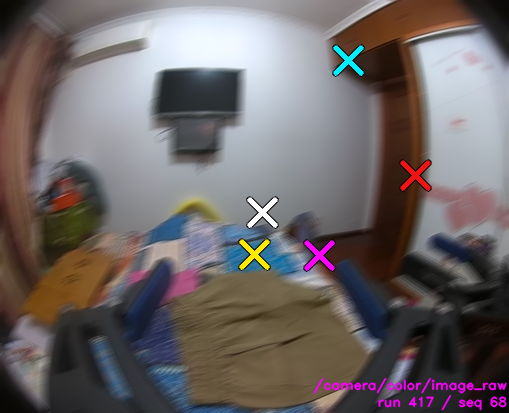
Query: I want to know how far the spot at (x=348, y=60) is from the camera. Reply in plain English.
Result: The spot at (x=348, y=60) sits 4.7 ft from the camera.
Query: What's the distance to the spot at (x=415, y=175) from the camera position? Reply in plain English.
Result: The depth of the spot at (x=415, y=175) is 3.3 ft.
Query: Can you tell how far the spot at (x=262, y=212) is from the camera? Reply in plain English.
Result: Along the camera's viewing axis, the spot at (x=262, y=212) is 6.1 ft out.
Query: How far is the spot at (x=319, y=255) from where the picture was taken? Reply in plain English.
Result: The distance from the camera to the spot at (x=319, y=255) comes out to 6.2 ft.
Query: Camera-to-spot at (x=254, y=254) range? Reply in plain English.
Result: The image puts the spot at (x=254, y=254) at a depth of 2.5 ft.
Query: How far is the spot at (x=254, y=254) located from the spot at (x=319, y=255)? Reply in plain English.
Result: distance from the spot at (x=254, y=254) to the spot at (x=319, y=255) is roughly 4.3 ft
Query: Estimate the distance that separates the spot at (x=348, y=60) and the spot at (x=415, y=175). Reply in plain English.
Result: As the crow flies, the spot at (x=348, y=60) to the spot at (x=415, y=175) is 4.5 ft.
